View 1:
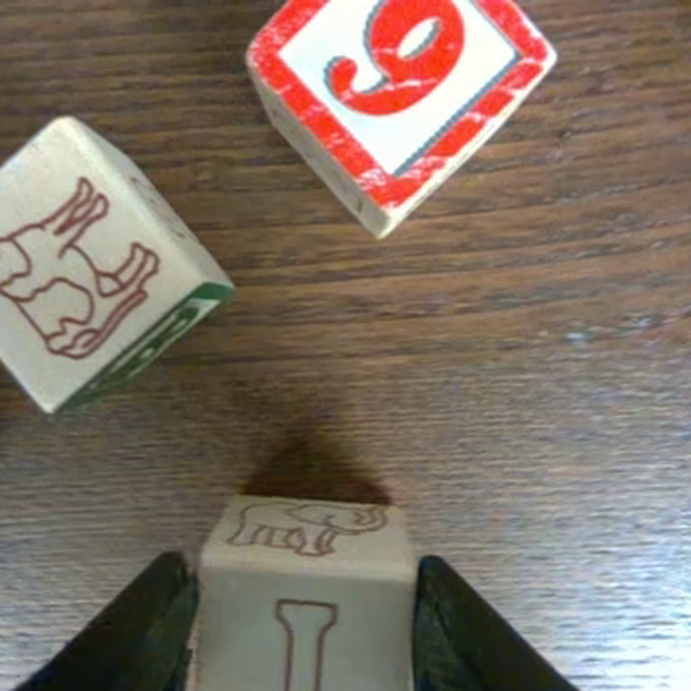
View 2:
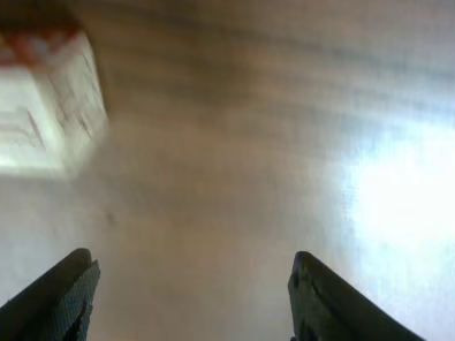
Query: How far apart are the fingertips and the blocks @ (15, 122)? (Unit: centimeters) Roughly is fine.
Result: 6 centimeters
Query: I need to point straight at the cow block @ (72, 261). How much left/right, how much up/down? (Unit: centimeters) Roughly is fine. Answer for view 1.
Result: left by 3 centimeters, then up by 5 centimeters
